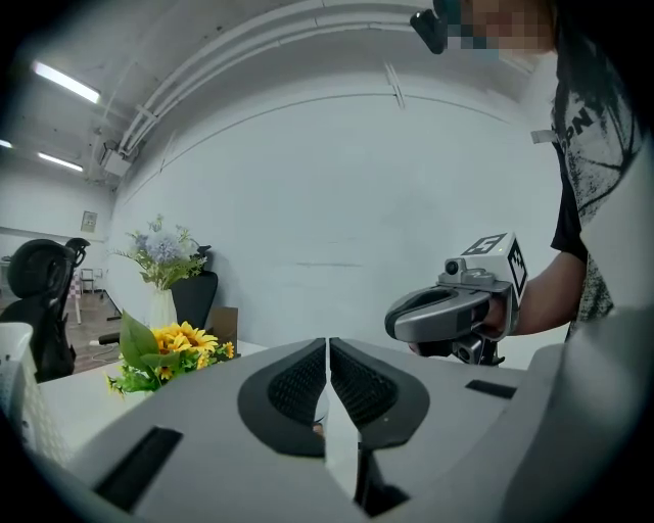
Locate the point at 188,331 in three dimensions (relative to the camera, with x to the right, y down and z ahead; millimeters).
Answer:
(-253, 126, 214)

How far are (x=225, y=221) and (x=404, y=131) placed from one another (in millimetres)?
1136

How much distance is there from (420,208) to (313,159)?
58.1 cm

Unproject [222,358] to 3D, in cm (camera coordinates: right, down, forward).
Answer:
(-22.0, 20.0, 25.9)

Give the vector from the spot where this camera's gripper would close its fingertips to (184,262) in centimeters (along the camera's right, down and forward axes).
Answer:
(-32.9, -5.6, 16.7)

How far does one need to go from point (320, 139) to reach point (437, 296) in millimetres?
930

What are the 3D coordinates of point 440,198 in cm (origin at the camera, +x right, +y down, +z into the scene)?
(52.3, -29.7, 58.2)

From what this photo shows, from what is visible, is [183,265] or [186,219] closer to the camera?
[183,265]

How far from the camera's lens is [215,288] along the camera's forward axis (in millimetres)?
667

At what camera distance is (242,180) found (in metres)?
0.81

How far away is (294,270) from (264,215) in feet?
1.12

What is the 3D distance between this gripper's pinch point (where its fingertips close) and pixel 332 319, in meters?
0.58

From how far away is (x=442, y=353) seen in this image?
0.481ft

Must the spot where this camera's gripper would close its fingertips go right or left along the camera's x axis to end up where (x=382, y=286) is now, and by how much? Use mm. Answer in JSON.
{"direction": "right", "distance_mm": 226}

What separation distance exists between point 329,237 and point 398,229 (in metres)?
0.30

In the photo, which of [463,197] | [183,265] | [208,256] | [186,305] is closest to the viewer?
[183,265]

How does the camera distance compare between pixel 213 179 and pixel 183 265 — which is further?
pixel 213 179

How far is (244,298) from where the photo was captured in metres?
0.76

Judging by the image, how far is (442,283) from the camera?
0.574 feet

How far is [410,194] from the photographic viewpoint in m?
0.61

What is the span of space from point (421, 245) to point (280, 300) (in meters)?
0.68

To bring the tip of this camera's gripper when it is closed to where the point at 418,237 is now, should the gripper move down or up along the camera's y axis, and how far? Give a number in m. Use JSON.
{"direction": "up", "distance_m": 0.164}

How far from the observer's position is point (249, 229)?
2.522ft

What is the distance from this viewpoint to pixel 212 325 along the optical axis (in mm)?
374

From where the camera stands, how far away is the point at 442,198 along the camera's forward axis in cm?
58.0

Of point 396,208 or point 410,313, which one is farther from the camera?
point 396,208

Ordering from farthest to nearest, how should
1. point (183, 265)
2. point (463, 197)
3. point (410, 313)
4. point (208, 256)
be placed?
point (208, 256)
point (463, 197)
point (183, 265)
point (410, 313)
